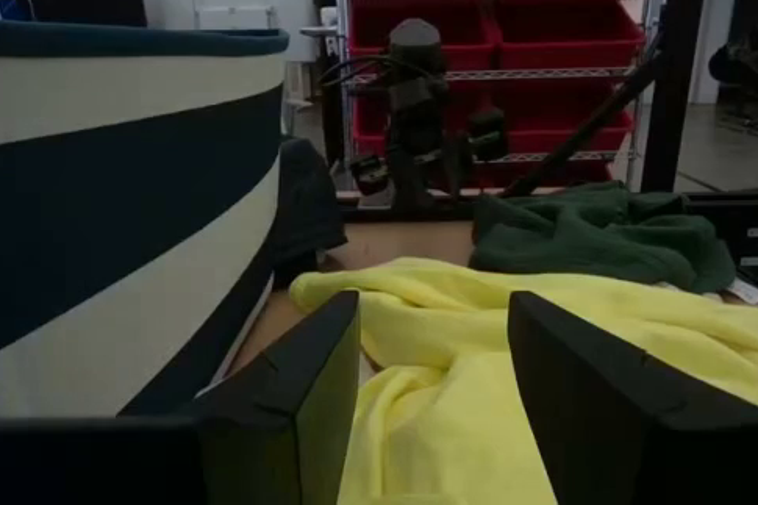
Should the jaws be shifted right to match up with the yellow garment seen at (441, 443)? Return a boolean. true
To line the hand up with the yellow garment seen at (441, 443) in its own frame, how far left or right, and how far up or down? right: 11 mm / down: 117 mm
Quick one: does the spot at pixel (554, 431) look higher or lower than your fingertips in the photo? lower
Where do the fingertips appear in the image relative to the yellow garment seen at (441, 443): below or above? above
